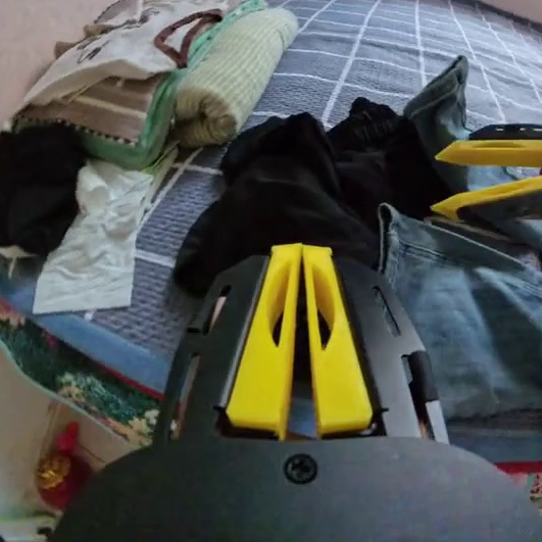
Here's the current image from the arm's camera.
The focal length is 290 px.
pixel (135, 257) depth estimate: 35.3 centimeters
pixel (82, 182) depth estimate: 35.2 centimeters
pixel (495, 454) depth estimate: 20.1 centimeters
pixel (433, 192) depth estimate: 31.6 centimeters
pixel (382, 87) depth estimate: 50.7 centimeters
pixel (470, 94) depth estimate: 47.2 centimeters
